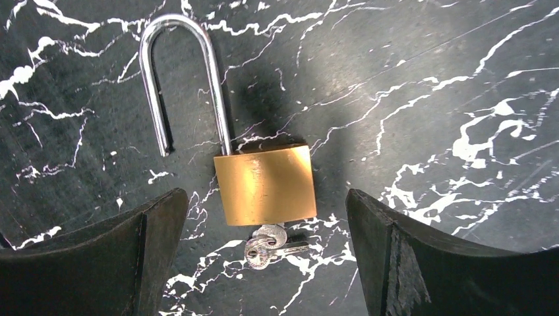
I need to move sideways to line up with the shackle seen at (169,20), and the move is 2.1 in to the left.
The z-distance from the camera to the key seen at (272,230) is 7.2 in.
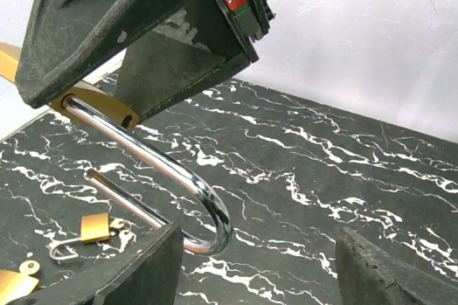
I need to move sideways to line up with the brass padlock seen at (10,285), and the move is 9.8 in to the left.
The z-distance from the camera to the brass padlock seen at (10,285) is 14.8 in.
